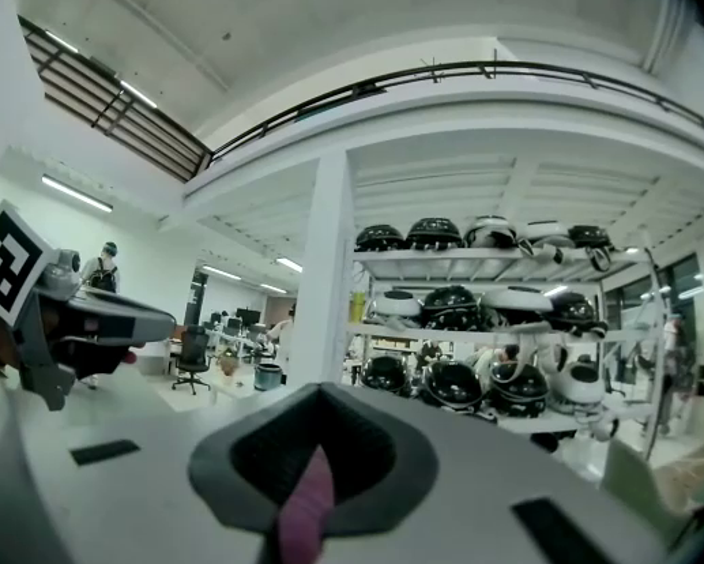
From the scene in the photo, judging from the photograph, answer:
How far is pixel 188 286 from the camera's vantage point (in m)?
3.423

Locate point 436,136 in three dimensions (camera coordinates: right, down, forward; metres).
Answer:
(0.567, -0.921, 1.138)

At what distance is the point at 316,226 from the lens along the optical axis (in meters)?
1.223

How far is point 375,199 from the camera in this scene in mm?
2295

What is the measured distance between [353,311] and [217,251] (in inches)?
181.81

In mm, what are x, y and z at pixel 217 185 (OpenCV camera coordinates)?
(-1505, -1107, 1901)

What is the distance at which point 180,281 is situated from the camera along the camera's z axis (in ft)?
10.659

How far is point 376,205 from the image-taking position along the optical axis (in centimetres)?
239.8

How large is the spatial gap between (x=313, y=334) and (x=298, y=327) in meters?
0.102

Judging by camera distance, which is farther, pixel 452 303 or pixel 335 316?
pixel 335 316

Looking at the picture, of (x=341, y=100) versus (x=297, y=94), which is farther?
(x=297, y=94)

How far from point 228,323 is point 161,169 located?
4405mm

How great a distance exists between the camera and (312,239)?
3.973 feet

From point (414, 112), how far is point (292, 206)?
5.822 ft

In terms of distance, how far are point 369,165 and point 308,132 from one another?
589 mm

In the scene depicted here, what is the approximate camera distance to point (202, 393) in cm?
258.4

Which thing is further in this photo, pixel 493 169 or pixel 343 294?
pixel 493 169

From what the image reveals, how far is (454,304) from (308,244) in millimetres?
868

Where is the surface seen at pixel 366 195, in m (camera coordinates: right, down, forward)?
(0.185, -0.979, 2.243)

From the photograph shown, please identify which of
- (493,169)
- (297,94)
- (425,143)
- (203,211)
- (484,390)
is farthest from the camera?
(297,94)

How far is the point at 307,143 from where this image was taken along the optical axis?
1.481 meters

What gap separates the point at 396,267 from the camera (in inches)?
54.41

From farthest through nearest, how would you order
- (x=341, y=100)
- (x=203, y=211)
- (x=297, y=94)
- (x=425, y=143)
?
(x=297, y=94) > (x=203, y=211) > (x=341, y=100) > (x=425, y=143)
